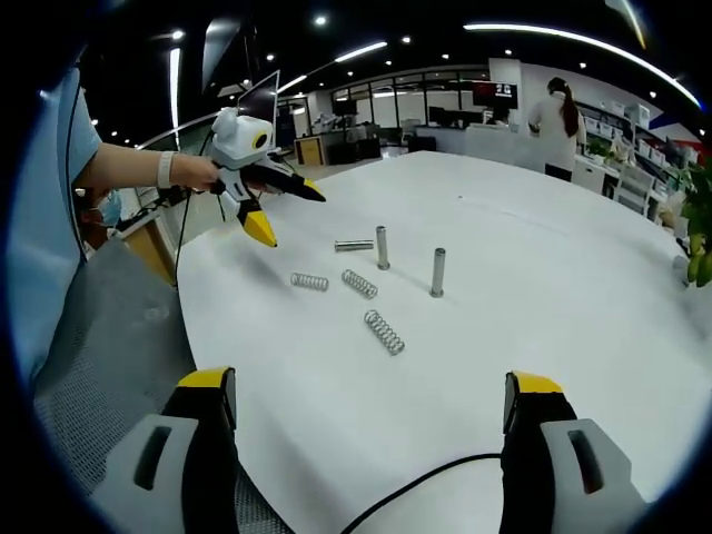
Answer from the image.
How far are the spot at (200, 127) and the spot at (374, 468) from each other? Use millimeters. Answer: 6735 mm
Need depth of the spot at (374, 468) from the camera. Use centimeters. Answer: 12.5 cm
